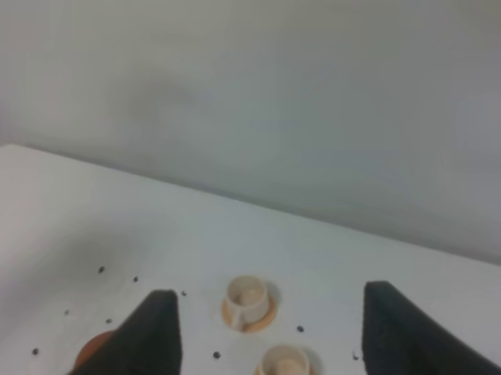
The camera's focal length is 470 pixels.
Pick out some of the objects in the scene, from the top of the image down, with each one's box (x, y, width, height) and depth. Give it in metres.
1. beige cup: [225, 276, 44, 54]; 0.631 m
2. round wooden coaster: [222, 295, 55, 38]; 0.638 m

